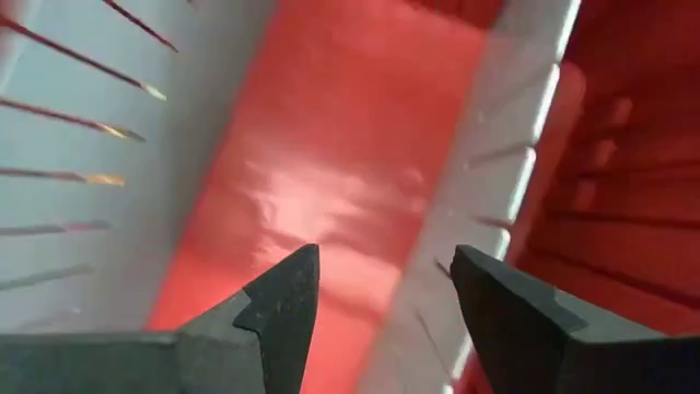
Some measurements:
1. Which of the grey divider at pixel column 98, row 164 and the spot at pixel column 494, row 372 is at the greater distance from the camera?
(A) the spot at pixel column 494, row 372 (B) the grey divider at pixel column 98, row 164
B
2. Order the spot at pixel column 65, row 211 and the spot at pixel column 588, row 125 by distance to the camera: which is closest?
(A) the spot at pixel column 65, row 211 (B) the spot at pixel column 588, row 125
A
3. camera to the spot at pixel column 11, row 57 distance pls
(A) 315 mm (B) 150 mm
B
4. farther from camera: the spot at pixel column 119, row 351 or the spot at pixel column 174, row 140?
(A) the spot at pixel column 174, row 140 (B) the spot at pixel column 119, row 351
A
5. How far away from the viewer does the spot at pixel column 138, row 207 sit?
(A) 256 mm (B) 485 mm
A
6. I'm wondering how far the grey divider at pixel column 98, row 164 is from the spot at pixel column 11, row 57.
(A) 22 mm (B) 72 mm (C) 40 mm (D) 132 mm
B
7. Could you tell me how far apart the spot at pixel column 119, row 351 and the spot at pixel column 494, row 372 really are?
(A) 77 mm (B) 54 mm (C) 111 mm
A
